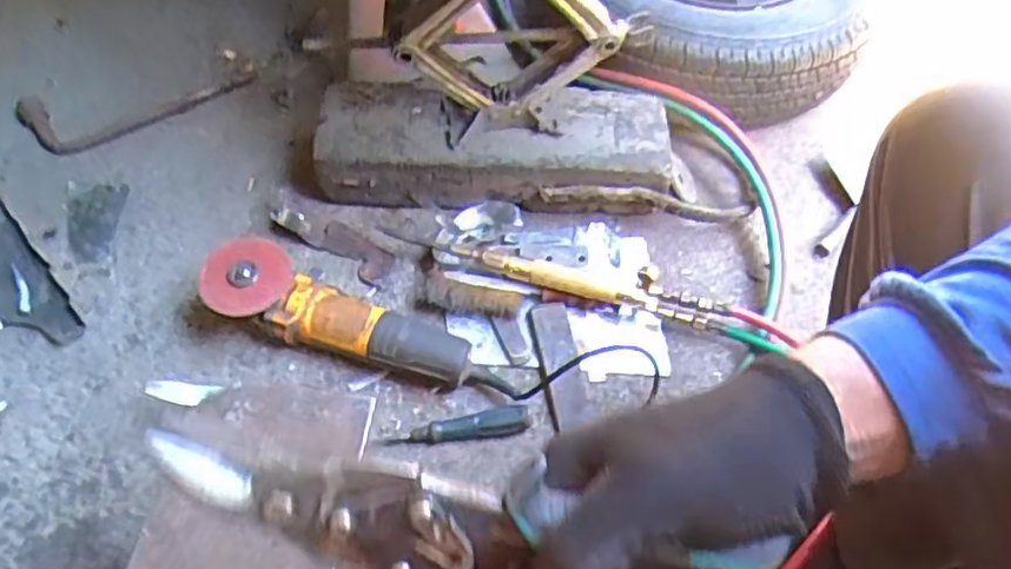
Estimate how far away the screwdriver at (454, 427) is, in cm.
73.3
